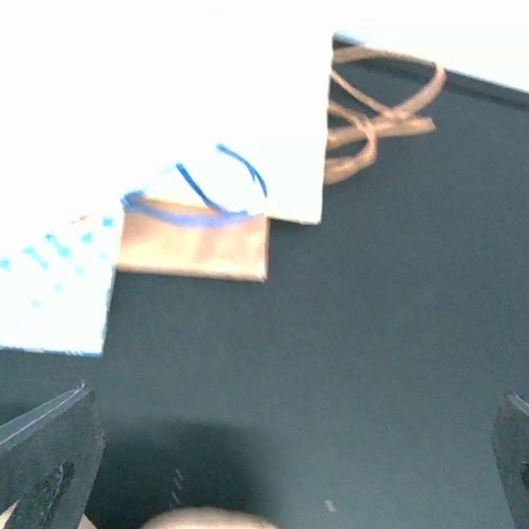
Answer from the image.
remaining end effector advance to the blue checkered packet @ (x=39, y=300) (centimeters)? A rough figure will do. Approximately 17 cm
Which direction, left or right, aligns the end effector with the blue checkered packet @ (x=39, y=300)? Left
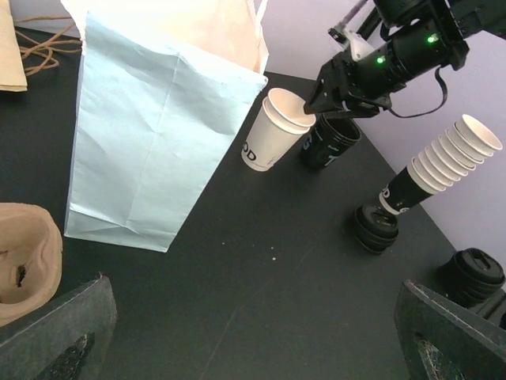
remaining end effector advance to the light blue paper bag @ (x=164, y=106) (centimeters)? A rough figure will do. Approximately 14 cm
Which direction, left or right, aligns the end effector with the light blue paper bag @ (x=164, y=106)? Left
